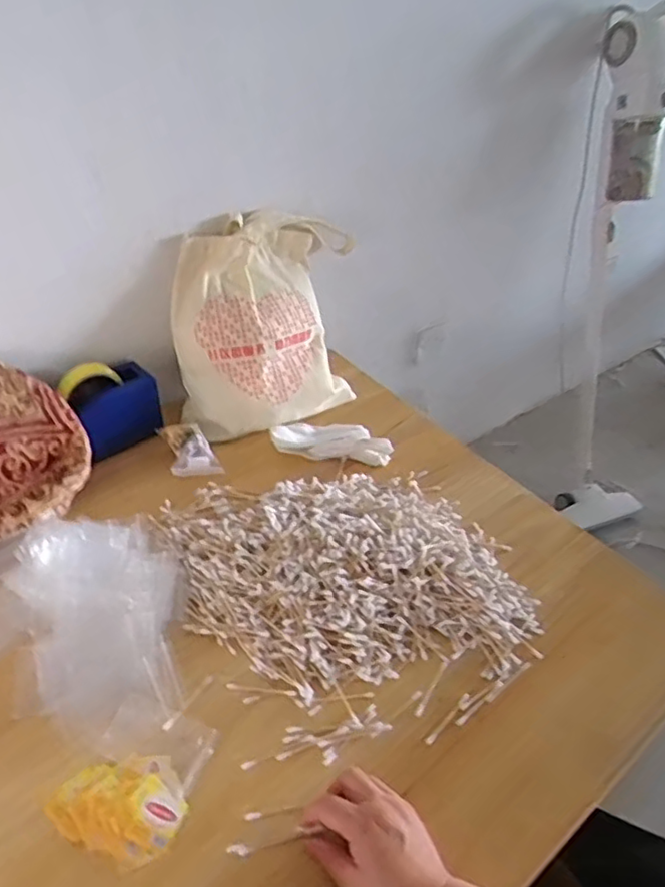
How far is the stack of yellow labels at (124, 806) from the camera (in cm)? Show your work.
Endpoints: (45, 812), (187, 812)
Actual span: about 12.7 cm
Span in pixels = 187 - 45 = 142 px
Focal length: about 640 px
Distance from the camera = focal length * actual span / span in pixels = 640 * 12.7 / 142 = 57.2 cm
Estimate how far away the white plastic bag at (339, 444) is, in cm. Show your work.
Endpoints: (270, 434), (393, 448)
Actual span: about 19.1 cm
Span in pixels = sqrt((393 - 270)^2 + (448 - 434)^2) = 124 px
Distance from the camera = focal length * actual span / span in pixels = 640 * 19.1 / 124 = 98.6 cm
